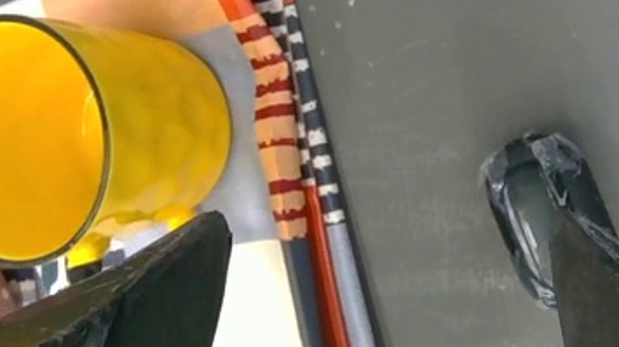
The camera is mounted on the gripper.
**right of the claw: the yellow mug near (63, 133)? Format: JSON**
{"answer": false}

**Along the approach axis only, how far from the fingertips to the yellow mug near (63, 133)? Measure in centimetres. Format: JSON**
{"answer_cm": 11.4}

